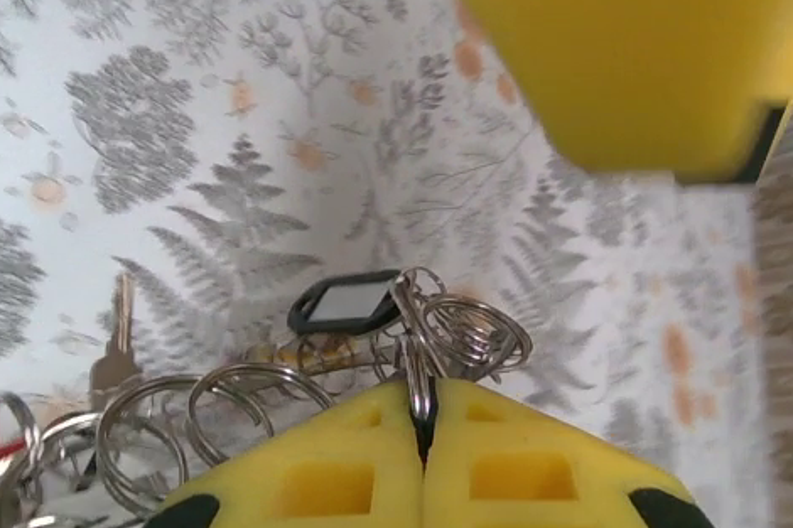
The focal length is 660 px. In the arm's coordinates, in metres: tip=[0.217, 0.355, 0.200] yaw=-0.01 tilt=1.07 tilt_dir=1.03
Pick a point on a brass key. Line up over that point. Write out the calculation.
Brass key: pixel (118, 344)
Going straight down, the gripper lands at: (40, 445)
Gap right in the picture ≈ 0.021 m
Gap up in the picture ≈ 0.035 m
Picture right, in the arm's axes = (cos(yaw), sin(yaw)) = (cos(-0.01), sin(-0.01)) = (1.000, -0.010)
Picture up, in the arm's axes = (-sin(yaw), cos(yaw)) = (0.010, 1.000)
Move = gap right · picture right + gap up · picture up = 0.021 · (1.000, -0.010) + 0.035 · (0.010, 1.000) = (0.021, 0.035) m
New position = tip + move = (0.217, 0.355) + (0.021, 0.035) = (0.238, 0.390) m
Length of the move = √(0.021² + 0.035²) = 0.041 m
Lined up before moving (within 0.02 m)? 0.041 ≥ 0.02, so no
